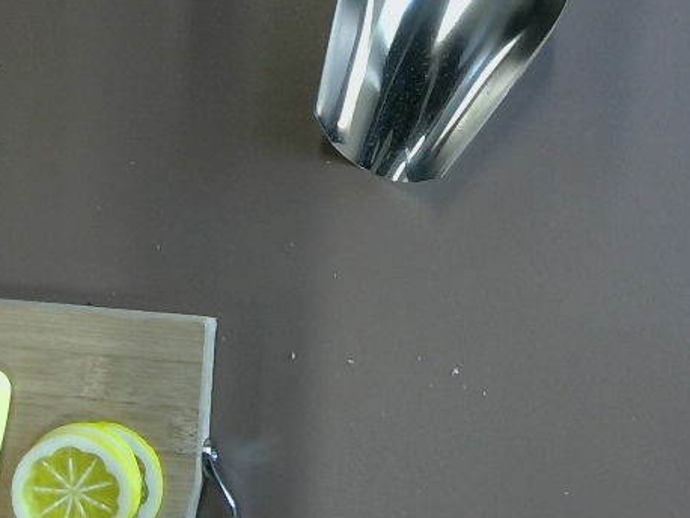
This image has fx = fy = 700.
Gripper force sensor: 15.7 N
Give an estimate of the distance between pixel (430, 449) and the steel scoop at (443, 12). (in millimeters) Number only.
212

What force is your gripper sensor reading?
15.7 N

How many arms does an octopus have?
An octopus has eight arms.

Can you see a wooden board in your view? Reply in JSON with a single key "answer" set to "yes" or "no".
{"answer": "yes"}

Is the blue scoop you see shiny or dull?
Shiny, but it's silver, not blue.

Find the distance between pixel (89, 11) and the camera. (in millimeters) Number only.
352

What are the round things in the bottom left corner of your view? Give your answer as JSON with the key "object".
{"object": "lemon slices"}

